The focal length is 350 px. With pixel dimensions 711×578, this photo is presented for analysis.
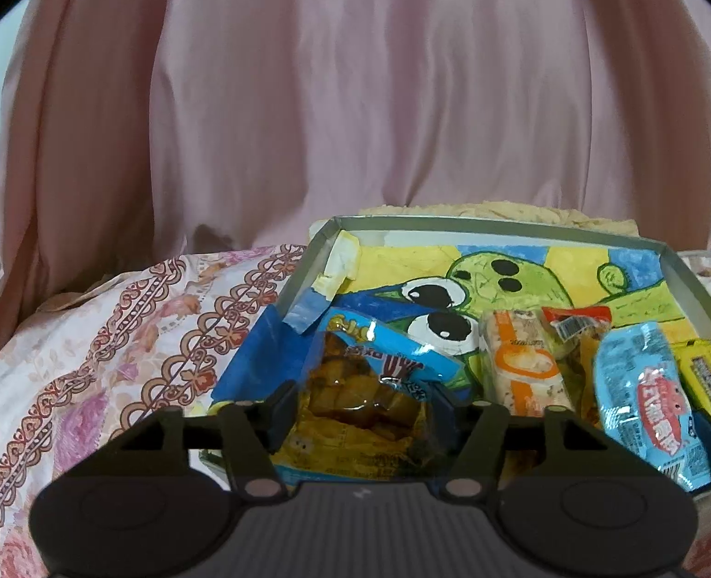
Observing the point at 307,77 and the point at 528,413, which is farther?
the point at 307,77

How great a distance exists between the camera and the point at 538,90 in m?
0.310

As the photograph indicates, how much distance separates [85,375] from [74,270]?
23.1 cm

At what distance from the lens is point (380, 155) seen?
0.424 m

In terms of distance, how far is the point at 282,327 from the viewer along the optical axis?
215 mm

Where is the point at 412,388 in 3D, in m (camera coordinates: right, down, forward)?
(0.024, 0.041, 0.136)

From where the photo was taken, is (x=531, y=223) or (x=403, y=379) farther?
(x=531, y=223)

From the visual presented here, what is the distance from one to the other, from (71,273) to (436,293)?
0.501 m

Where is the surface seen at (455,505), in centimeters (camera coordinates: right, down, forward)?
(1.8, 4.0, 5.2)

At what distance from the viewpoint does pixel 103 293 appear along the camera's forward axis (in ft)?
1.199

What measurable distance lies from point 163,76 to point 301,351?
1.112 feet

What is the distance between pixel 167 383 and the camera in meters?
0.202

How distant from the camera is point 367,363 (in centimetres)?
14.2

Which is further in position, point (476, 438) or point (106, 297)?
point (106, 297)

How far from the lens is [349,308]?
0.258 meters

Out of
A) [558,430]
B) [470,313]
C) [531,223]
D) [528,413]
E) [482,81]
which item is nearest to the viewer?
[558,430]

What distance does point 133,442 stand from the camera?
0.066 m

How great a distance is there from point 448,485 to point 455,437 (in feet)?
0.120

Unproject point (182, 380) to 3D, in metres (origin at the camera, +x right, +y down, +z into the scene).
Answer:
(-0.118, 0.061, 0.206)

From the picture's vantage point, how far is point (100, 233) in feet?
1.315

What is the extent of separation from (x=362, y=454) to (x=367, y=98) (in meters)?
0.406

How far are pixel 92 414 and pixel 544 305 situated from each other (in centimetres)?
34.8

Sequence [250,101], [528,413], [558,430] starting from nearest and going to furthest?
[558,430] → [528,413] → [250,101]
